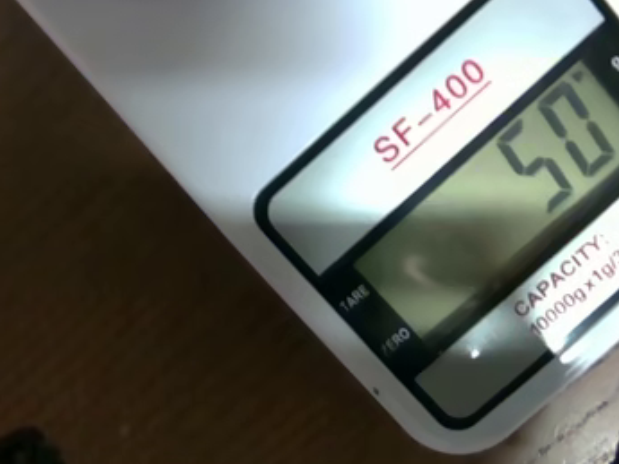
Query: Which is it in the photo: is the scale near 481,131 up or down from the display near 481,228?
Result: up
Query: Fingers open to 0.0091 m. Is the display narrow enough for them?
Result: No
